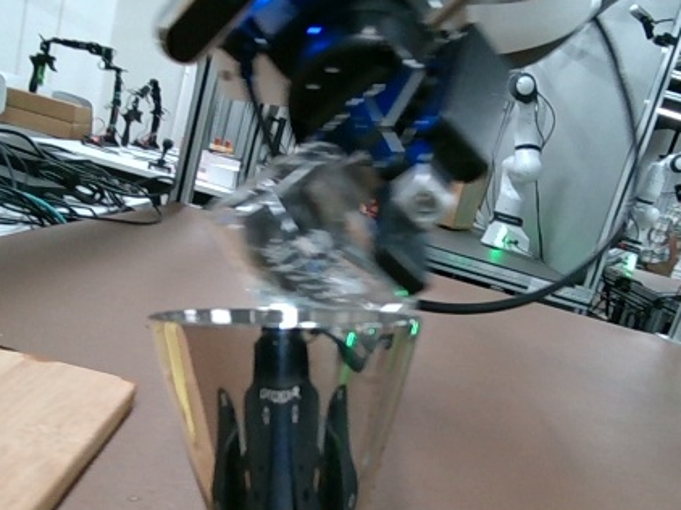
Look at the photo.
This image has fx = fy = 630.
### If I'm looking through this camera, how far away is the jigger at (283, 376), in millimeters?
98 mm

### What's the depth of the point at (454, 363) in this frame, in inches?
29.0 in

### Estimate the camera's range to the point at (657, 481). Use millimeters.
536 mm

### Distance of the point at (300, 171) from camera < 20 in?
Yes

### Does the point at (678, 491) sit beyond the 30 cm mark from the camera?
Yes

